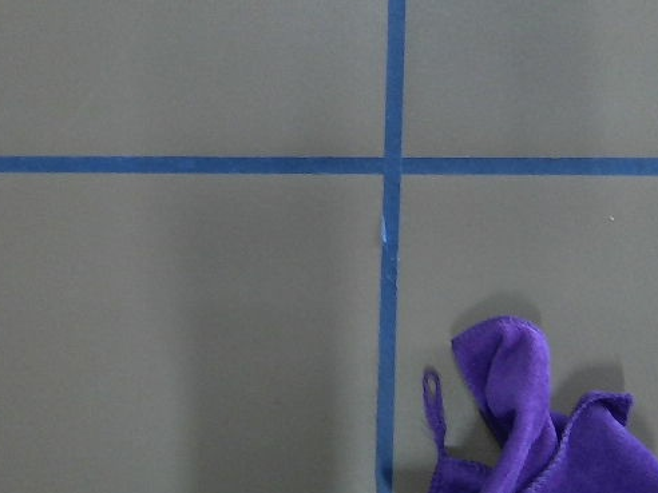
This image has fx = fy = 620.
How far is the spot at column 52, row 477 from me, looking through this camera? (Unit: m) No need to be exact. 0.38 meters.
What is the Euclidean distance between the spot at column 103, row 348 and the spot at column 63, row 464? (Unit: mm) 74 millimeters.
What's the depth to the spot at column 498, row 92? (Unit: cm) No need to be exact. 35 centimeters.
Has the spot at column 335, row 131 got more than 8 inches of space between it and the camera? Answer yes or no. Yes.
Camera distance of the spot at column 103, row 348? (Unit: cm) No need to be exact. 38 centimeters.
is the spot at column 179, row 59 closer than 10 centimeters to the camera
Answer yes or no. No.
